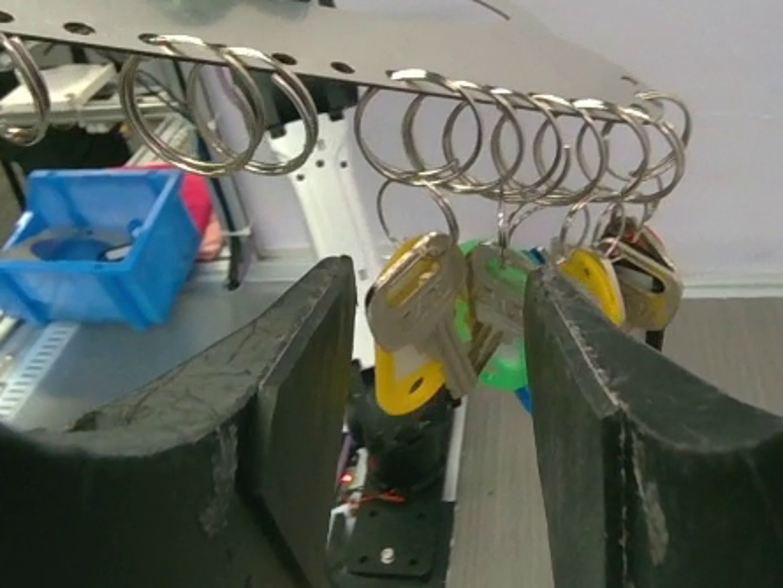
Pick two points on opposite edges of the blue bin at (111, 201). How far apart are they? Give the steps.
Real size ~ 18.5 cm
Edge pixels: (80, 171), (80, 321)
Size in pixels = 321 - 171 = 150 px
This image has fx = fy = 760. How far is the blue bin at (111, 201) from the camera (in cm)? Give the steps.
Distance from the camera = focal length * real size / size in pixels = 760 * 18.5 / 150 = 93.7 cm
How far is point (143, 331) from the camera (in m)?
0.860
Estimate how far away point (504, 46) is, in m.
0.161
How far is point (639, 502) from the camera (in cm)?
5.9
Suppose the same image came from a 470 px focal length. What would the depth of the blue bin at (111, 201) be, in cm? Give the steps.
Distance from the camera = focal length * real size / size in pixels = 470 * 18.5 / 150 = 58.0 cm
